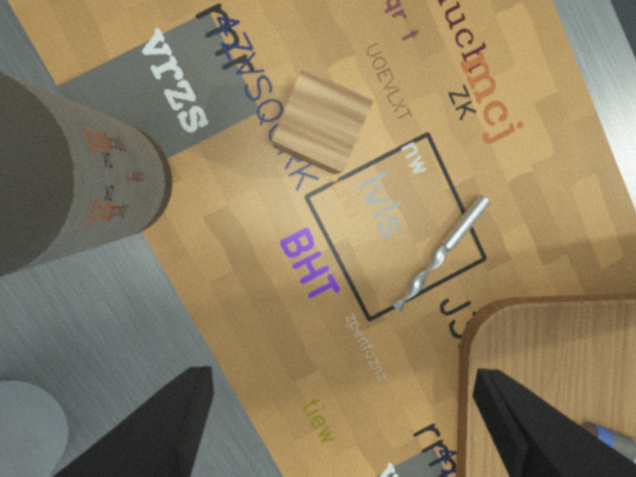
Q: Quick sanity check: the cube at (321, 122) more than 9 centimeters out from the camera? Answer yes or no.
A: Yes.
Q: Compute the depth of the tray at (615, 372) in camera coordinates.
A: 24.6 centimeters.
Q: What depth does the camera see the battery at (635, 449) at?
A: 23.7 centimeters.
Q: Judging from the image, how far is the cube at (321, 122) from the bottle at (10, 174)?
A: 12.1 centimeters.
